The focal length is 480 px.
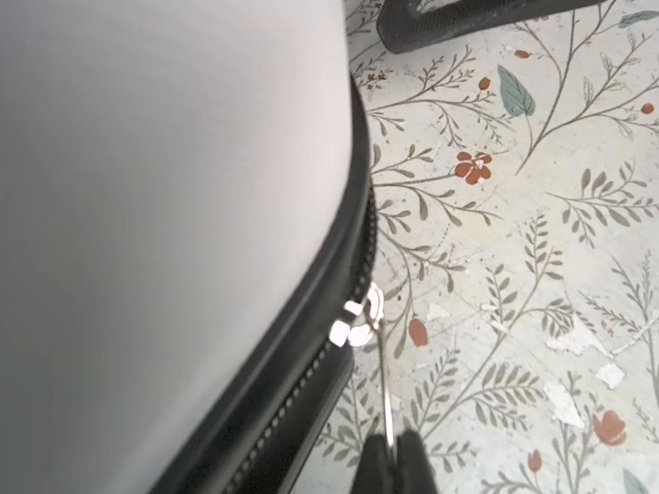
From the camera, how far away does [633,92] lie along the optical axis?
0.232 meters

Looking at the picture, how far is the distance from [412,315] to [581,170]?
0.109 metres

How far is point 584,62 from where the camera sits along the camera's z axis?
24.1 centimetres

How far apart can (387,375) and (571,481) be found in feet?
0.248

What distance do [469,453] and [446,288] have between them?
5.9 cm

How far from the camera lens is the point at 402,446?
9.0cm

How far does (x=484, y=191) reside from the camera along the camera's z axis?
0.217 metres

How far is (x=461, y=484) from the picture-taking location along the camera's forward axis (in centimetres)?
17.9

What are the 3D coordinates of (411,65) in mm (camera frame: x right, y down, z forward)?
(45, -92, 246)

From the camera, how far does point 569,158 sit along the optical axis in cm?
22.1

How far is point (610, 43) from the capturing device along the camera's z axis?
0.244m

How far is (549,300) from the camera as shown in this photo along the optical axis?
0.198 metres

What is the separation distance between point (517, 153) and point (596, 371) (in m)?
0.098

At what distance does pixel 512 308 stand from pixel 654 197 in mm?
91

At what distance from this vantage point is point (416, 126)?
232 millimetres

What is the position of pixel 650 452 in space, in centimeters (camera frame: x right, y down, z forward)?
(12.2, 7.3, 17.7)

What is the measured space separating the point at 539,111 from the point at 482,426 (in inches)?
5.75

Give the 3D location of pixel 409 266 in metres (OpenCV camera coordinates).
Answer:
(0.036, 0.007, 0.208)
